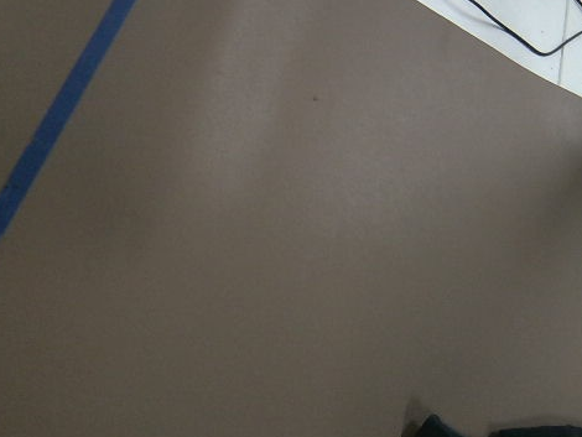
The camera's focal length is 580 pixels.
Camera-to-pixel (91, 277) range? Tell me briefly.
27.2 cm or so.
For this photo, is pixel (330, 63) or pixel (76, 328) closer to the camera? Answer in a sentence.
Pixel (76, 328) is the nearer one.
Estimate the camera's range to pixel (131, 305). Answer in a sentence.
The depth is 27.5 cm.
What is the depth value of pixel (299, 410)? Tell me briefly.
Maybe 29.2 cm.
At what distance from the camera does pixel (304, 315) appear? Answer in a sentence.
It's roughly 30.7 cm from the lens.
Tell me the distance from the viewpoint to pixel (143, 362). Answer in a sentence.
The depth is 27.1 cm.
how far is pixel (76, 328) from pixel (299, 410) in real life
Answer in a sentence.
That's roughly 11.3 cm.
